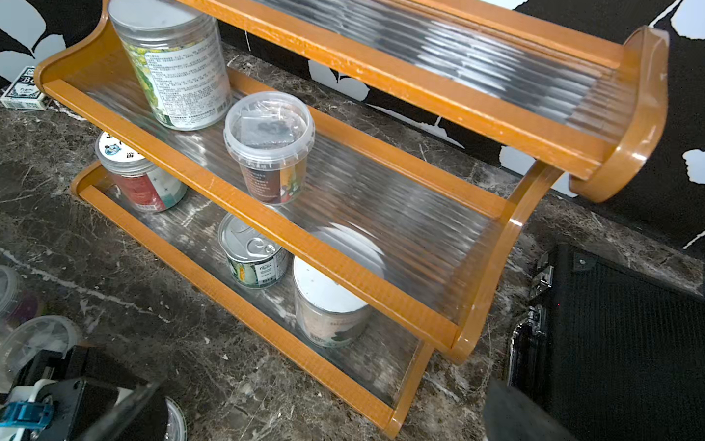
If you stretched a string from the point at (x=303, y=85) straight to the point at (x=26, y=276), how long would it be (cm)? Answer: 50.5 centimetres
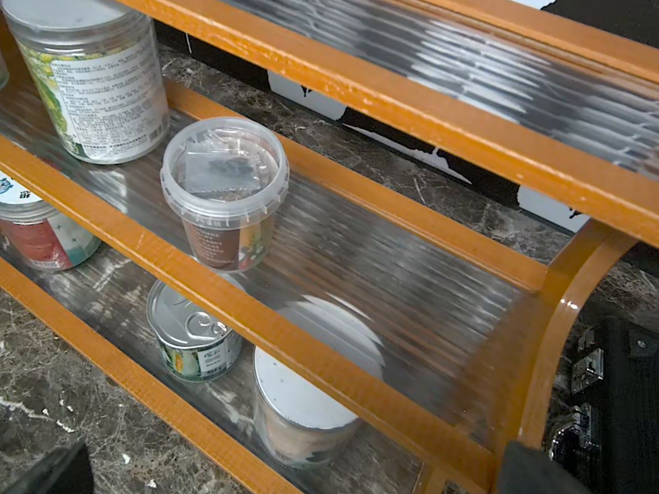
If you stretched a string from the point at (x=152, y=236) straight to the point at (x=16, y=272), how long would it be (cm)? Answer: 21.8 centimetres
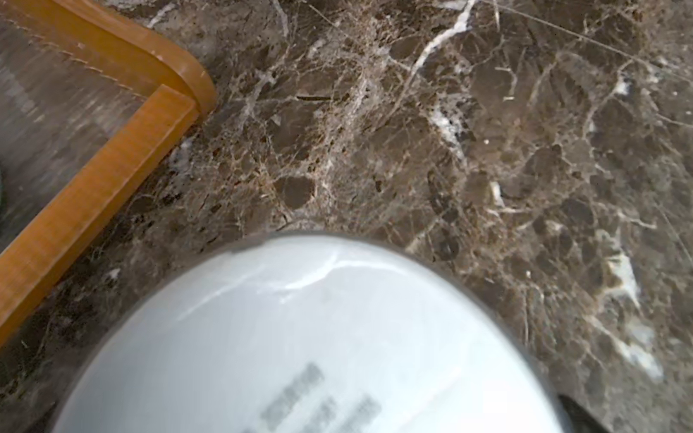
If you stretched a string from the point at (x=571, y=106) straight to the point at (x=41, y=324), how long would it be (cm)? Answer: 24.7 centimetres
